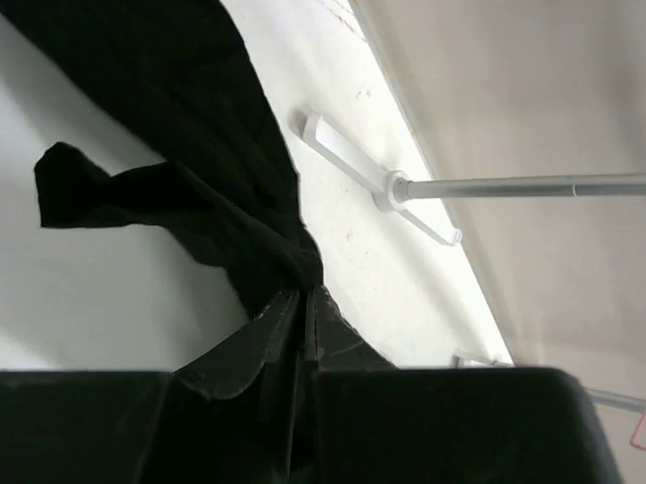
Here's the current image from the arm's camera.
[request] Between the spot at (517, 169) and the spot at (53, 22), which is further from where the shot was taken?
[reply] It would be the spot at (517, 169).
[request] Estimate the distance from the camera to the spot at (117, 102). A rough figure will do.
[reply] Close to 38 cm.
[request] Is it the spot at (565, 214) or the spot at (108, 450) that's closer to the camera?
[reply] the spot at (108, 450)
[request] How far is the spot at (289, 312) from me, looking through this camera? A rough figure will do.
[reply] 11 cm or so.
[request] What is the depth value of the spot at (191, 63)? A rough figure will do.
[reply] Looks like 40 cm.
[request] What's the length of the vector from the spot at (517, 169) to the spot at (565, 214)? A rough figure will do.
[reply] Approximately 10 cm.
